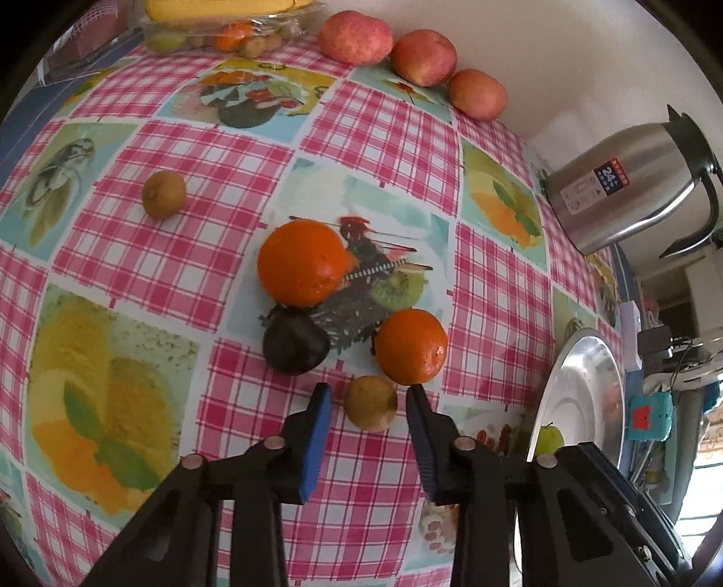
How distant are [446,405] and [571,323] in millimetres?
188

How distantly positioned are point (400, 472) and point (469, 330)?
0.097 m

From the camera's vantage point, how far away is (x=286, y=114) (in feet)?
0.502

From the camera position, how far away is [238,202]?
130 millimetres

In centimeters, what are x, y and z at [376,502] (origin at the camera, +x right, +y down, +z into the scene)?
(0.5, 9.7, 12.3)

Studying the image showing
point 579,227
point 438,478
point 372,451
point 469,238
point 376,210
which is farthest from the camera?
point 579,227

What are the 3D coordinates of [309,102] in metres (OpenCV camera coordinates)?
(-0.044, -0.166, 0.163)

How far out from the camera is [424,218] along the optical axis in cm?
17.5

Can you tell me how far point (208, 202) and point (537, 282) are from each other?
0.257 m

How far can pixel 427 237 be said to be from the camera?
173 mm

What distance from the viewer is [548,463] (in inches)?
2.46

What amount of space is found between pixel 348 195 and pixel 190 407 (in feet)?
0.474

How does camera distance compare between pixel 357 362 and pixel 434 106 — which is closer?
pixel 357 362

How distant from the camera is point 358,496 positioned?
0.395 ft

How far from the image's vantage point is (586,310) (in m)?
0.249

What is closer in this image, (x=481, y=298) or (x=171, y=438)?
(x=171, y=438)

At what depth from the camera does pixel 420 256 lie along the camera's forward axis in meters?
0.167

